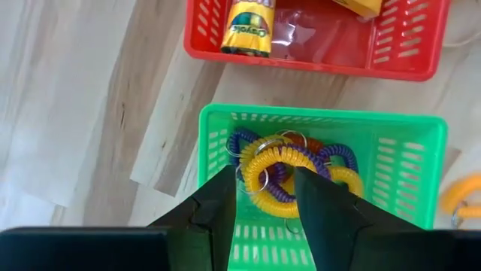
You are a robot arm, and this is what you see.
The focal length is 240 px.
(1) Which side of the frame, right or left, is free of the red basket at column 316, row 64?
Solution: Left.
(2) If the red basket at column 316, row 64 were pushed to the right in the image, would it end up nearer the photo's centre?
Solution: No.
